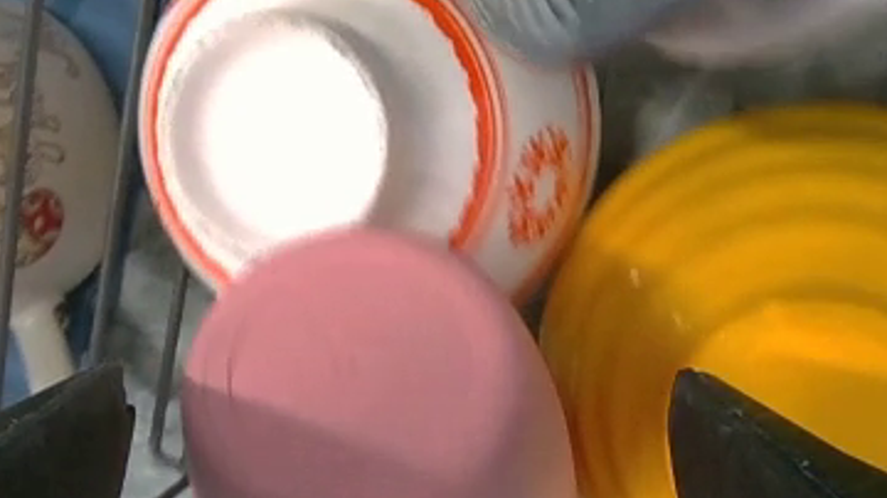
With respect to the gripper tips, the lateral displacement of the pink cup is 0.2 centimeters left.
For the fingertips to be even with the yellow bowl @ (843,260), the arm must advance 3.4 centimeters.
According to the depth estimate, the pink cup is 14.1 centimeters from the camera.
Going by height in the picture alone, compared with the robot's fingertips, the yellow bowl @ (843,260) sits higher.
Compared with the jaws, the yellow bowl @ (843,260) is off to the right.
